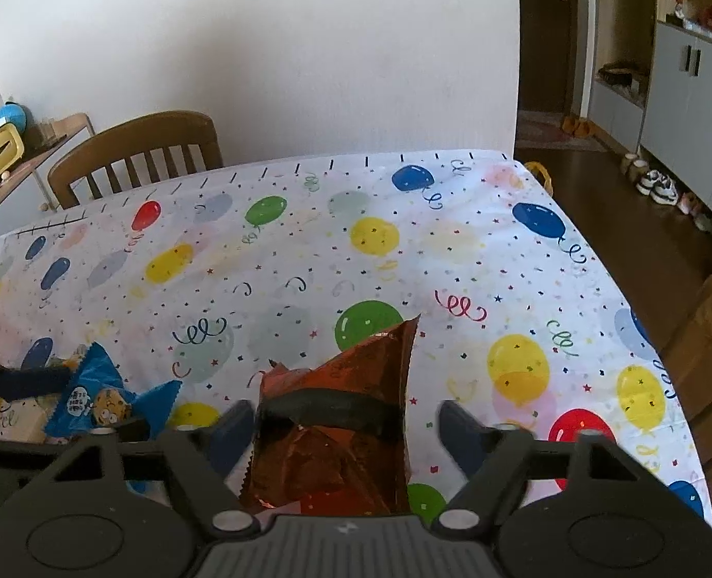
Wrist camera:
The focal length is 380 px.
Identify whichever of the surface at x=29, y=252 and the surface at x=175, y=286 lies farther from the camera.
surface at x=29, y=252

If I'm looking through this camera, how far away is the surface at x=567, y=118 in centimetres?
217.9

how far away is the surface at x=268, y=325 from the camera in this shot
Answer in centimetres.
24.5

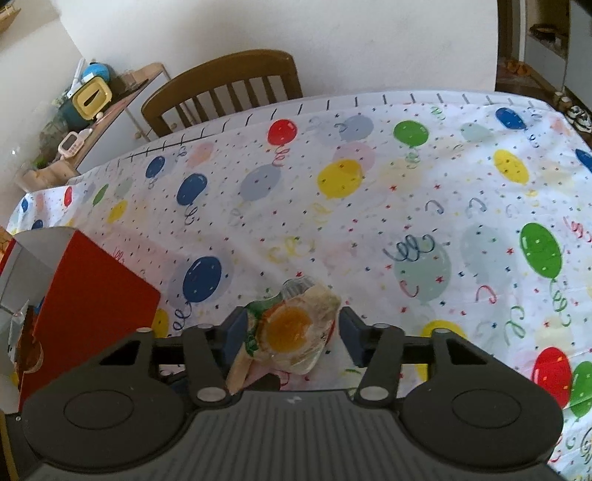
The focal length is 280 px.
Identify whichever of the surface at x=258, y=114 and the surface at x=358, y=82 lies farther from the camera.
surface at x=358, y=82

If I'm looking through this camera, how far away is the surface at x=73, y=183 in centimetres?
49.4

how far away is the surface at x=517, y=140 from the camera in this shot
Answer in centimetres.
20.9

